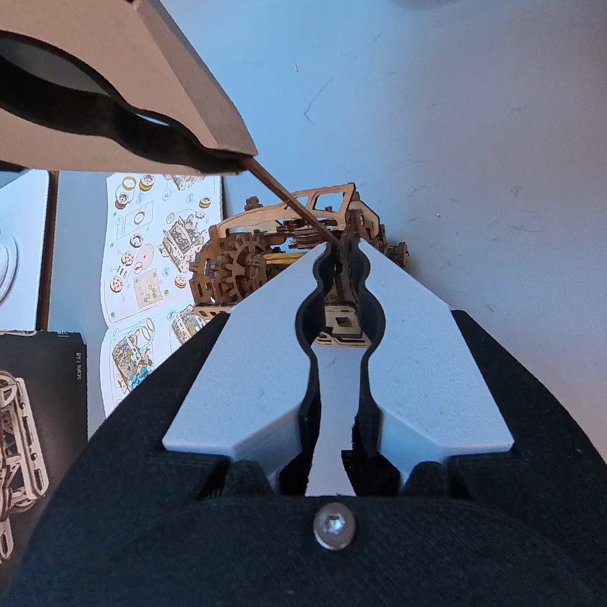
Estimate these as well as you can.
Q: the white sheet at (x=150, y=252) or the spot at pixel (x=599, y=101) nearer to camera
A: the spot at pixel (x=599, y=101)
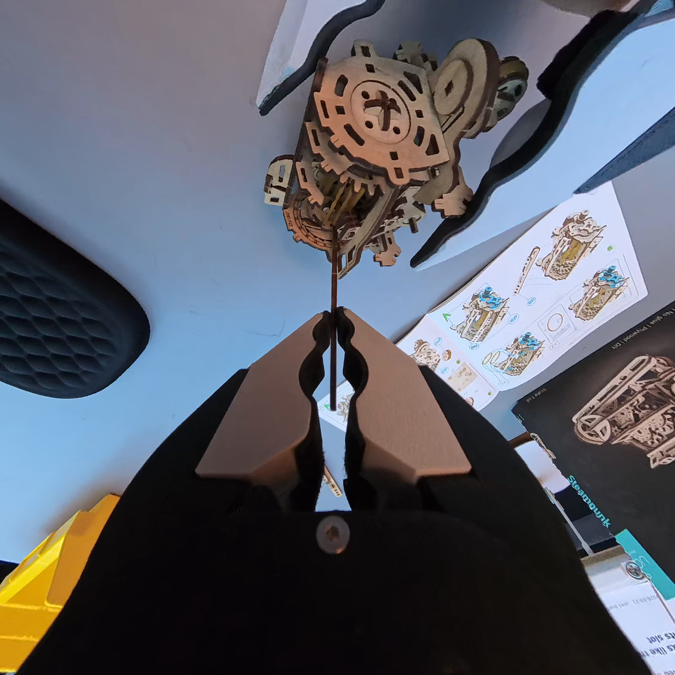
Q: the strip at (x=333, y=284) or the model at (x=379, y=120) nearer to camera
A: the model
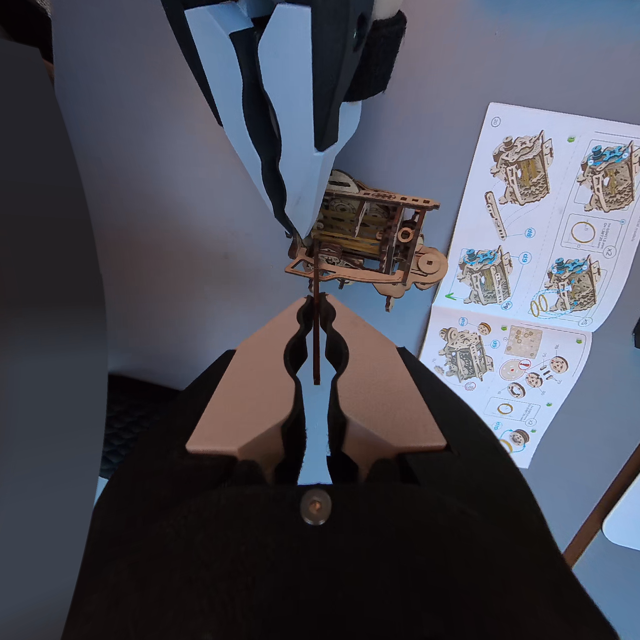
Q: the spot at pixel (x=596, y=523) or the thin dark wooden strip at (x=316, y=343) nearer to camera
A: the thin dark wooden strip at (x=316, y=343)
